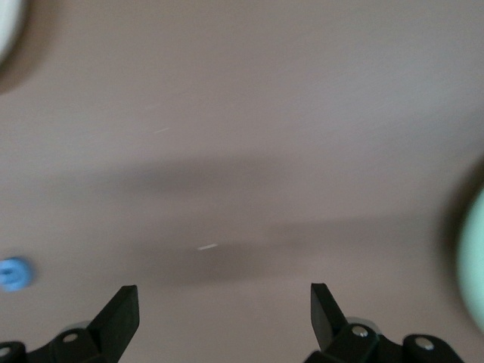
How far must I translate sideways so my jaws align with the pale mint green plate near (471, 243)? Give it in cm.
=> 18.9 cm to the right
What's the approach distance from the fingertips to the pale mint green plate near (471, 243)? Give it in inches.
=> about 2.4 in
